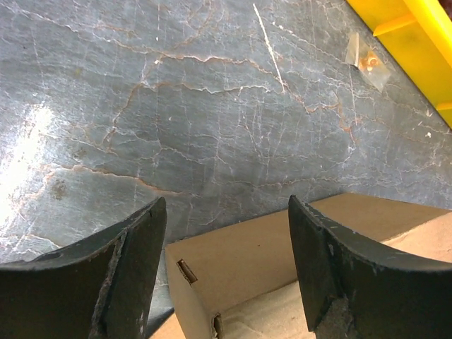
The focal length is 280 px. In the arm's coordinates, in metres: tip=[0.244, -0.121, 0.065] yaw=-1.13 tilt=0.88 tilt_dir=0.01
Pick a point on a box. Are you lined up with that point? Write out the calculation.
Box: at (234, 289)
Going straight down, the gripper lands at: (191, 191)
Error right in the image ~ -0.010 m, after correcting for the viewing angle (in raw pixels, the point is right of the landing spot)
Error up in the image ~ -0.032 m
Image right, in the arm's axes = (cos(yaw), sin(yaw)) = (cos(-1.13), sin(-1.13)) = (0.427, -0.904)
Image up, in the arm's axes = (-sin(yaw), cos(yaw)) = (0.904, 0.427)
Move = error right * image right + error up * image up = -0.010 * (0.427, -0.904) + (-0.032) * (0.904, 0.427) = (-0.033, -0.005) m
Target = tip + move = (0.244, -0.121) + (-0.033, -0.005) = (0.211, -0.126) m
Length of the move = sqrt((-0.033)**2 + (-0.005)**2) = 0.033 m
Lined up (within 0.02 m)? 0.033 >= 0.02, so no
